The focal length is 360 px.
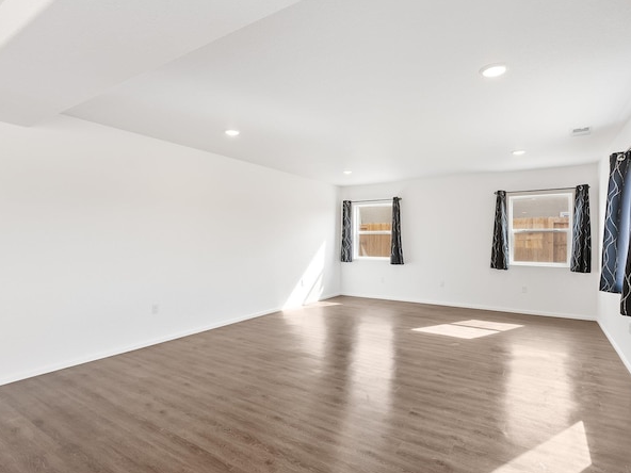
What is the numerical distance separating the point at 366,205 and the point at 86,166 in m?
5.36

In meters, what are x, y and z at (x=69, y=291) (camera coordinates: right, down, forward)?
(-2.41, 0.54, 3.52)

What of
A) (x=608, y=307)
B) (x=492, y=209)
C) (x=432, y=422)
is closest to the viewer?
(x=432, y=422)

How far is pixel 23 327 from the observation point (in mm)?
3210

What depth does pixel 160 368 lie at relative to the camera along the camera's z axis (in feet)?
11.3

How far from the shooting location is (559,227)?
5930mm

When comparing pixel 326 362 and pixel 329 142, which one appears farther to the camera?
pixel 329 142

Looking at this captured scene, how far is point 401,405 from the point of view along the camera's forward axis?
2.66 metres

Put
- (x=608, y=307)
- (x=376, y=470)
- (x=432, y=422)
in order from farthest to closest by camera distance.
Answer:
(x=608, y=307) > (x=432, y=422) > (x=376, y=470)

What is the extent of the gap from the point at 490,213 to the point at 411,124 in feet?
11.5

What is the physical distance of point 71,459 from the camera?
2.01 metres

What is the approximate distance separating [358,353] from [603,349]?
2.78 m

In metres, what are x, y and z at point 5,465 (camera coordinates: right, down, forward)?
(-1.71, 1.26, 1.97)

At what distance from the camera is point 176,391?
2904mm

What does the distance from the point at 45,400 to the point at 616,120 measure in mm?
5598

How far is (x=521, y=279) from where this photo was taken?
605cm

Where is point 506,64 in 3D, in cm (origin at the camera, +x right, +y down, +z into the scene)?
(127, -114, 237)

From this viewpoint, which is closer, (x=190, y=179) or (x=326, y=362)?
(x=326, y=362)

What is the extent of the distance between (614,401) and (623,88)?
2.40m

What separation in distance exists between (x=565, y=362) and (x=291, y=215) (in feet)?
14.5

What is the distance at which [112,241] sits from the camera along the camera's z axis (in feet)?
12.7

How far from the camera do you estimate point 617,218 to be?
3.26 m

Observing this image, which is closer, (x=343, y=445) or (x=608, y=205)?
(x=343, y=445)
